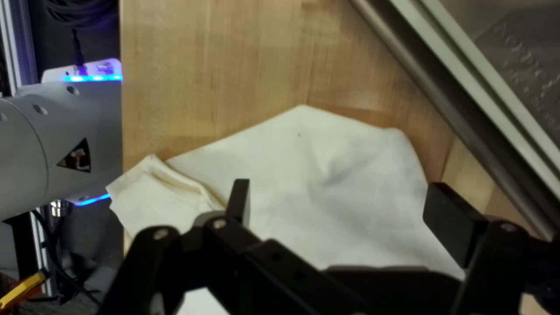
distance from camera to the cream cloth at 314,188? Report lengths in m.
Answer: That's 0.203 meters.
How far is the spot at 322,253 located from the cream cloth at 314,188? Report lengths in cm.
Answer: approx 5.0 centimeters
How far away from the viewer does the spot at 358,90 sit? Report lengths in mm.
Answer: Approximately 207 millimeters.
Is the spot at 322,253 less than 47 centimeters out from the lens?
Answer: Yes
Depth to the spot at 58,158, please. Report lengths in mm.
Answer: Roughly 308 millimeters.
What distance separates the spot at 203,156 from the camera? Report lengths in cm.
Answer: It's 24.6 centimeters away.
